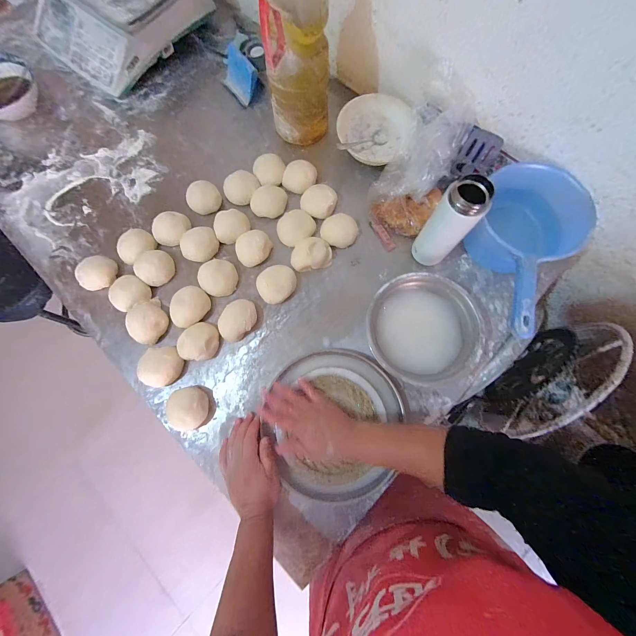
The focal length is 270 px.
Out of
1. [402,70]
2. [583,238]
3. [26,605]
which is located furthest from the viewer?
[26,605]

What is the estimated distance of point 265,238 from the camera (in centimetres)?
53.4

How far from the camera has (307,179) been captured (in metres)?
0.572

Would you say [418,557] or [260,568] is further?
[260,568]

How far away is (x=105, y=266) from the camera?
1.763ft

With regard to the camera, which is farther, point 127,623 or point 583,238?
point 127,623

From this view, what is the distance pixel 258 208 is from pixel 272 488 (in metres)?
0.519

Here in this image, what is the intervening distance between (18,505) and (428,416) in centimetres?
190.7

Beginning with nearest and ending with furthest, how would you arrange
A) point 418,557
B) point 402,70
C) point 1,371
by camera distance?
1. point 418,557
2. point 402,70
3. point 1,371

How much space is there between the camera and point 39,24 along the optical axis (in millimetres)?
688

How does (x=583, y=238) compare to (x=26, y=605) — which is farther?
(x=26, y=605)

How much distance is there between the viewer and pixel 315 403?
44.3 cm

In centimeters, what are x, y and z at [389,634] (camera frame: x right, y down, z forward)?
(5.5, 24.5, 20.9)

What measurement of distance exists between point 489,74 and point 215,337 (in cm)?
65.2

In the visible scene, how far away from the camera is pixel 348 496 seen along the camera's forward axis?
438 millimetres

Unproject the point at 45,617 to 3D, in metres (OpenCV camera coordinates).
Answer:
(-1.021, 1.122, 1.008)

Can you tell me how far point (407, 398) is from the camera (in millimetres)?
484

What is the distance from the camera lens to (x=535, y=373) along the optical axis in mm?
520

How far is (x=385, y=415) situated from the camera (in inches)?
18.11

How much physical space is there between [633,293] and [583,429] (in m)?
0.290

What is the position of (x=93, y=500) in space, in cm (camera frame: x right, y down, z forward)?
(-111.0, 90.5, 133.3)

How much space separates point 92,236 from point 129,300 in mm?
196

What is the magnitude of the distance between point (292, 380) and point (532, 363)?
0.466 m
